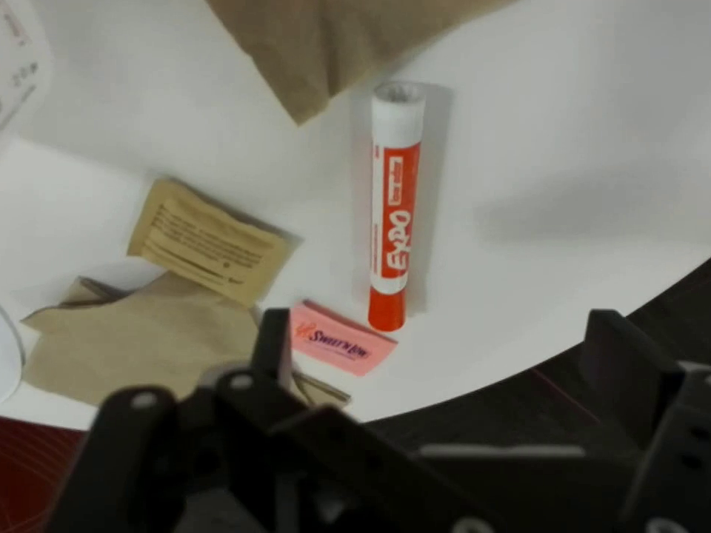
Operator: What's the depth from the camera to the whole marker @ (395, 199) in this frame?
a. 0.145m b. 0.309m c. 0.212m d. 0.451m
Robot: c
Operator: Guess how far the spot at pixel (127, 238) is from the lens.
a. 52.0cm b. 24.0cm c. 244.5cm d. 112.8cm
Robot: b
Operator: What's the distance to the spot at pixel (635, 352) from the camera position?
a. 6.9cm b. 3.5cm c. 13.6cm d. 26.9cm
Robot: c
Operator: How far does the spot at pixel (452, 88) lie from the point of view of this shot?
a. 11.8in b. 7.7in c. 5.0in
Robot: b
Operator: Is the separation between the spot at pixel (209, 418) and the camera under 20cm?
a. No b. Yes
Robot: b
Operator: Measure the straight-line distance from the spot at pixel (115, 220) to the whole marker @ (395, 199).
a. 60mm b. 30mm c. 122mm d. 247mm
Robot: c
